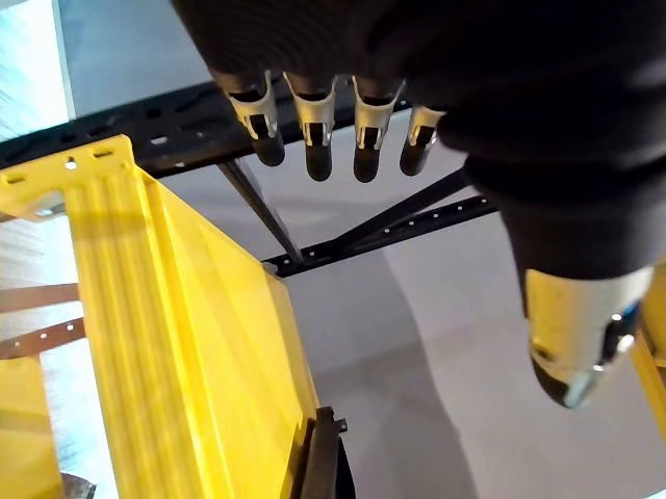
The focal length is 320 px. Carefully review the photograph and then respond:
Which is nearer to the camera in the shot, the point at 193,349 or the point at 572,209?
the point at 572,209

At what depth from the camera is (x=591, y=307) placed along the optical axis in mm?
64

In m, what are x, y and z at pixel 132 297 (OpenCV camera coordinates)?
(-0.103, 0.015, 0.163)

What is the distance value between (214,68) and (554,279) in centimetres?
9.0

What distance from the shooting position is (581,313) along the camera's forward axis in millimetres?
67

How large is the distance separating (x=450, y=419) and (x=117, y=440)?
2.670 feet

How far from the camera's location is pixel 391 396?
807 millimetres

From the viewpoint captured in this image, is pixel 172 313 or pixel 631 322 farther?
pixel 172 313

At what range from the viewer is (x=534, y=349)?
0.280ft

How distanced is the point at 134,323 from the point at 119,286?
2.1 cm

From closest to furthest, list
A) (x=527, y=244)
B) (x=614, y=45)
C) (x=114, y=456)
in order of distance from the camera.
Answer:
1. (x=614, y=45)
2. (x=527, y=244)
3. (x=114, y=456)

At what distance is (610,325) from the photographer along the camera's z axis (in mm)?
67

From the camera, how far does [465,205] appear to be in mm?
653

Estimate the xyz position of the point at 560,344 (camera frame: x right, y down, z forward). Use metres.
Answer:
(0.051, 0.018, 0.076)

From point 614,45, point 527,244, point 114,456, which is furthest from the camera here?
point 114,456

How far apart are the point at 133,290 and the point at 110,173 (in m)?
0.067

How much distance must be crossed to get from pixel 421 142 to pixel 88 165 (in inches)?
7.10

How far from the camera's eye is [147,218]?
17.3 cm

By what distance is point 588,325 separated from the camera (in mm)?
68

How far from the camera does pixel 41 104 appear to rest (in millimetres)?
895

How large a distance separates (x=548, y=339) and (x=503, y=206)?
3.7 cm

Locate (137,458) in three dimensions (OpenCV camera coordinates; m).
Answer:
(-0.092, 0.087, 0.147)
